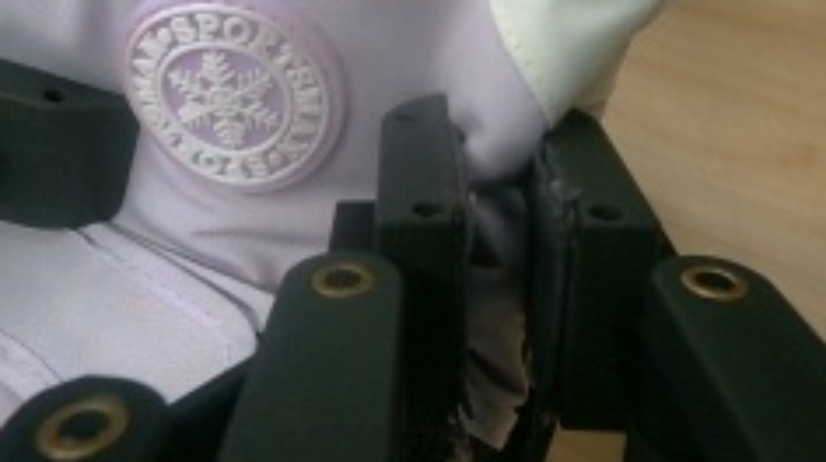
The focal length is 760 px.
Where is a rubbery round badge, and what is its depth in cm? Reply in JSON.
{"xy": [232, 64], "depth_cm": 9.5}
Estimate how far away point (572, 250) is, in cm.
7.9
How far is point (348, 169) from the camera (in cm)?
10.9
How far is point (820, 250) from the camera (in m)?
0.220
